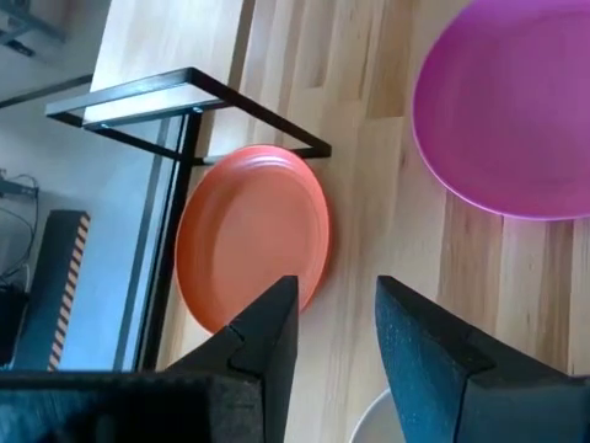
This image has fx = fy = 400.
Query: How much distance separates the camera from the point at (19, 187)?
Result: Close to 2.830 metres.
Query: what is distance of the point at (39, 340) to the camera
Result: That's 2.326 metres.
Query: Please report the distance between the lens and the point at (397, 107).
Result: Depth: 0.366 metres.
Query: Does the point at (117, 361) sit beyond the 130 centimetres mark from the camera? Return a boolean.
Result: True
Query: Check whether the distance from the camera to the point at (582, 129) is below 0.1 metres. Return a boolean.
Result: False
